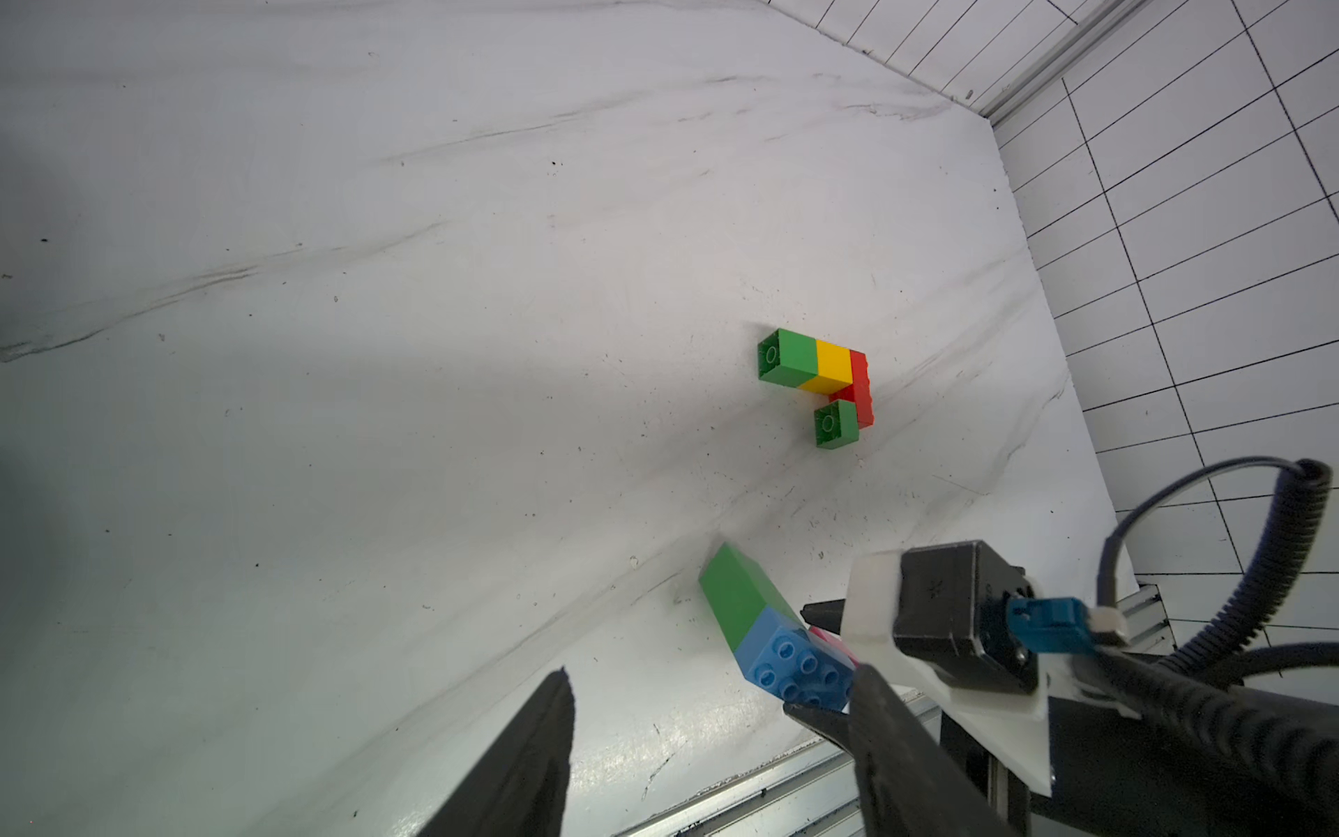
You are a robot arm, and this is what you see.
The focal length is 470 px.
The green block @ x=788, y=353: how wide?
=> about 0.048 meters
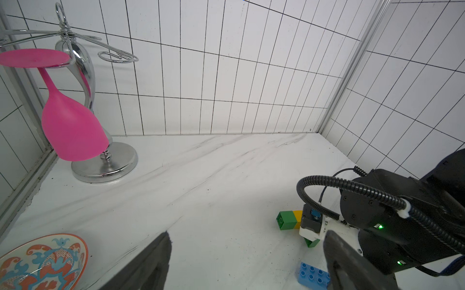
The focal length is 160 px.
The small green brick @ x=286, y=219: how wide?
=> about 0.048 meters
